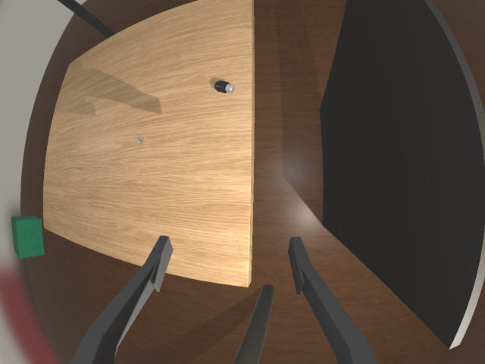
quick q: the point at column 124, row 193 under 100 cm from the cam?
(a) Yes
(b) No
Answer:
a
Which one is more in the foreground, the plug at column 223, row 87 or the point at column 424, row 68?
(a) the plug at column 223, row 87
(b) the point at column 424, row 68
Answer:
b
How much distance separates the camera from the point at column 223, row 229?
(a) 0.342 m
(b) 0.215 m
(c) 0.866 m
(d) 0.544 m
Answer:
a
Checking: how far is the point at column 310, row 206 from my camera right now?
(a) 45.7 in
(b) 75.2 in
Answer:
a
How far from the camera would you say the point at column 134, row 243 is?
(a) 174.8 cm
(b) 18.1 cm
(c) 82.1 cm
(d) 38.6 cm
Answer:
d
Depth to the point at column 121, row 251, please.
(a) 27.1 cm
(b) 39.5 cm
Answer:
b
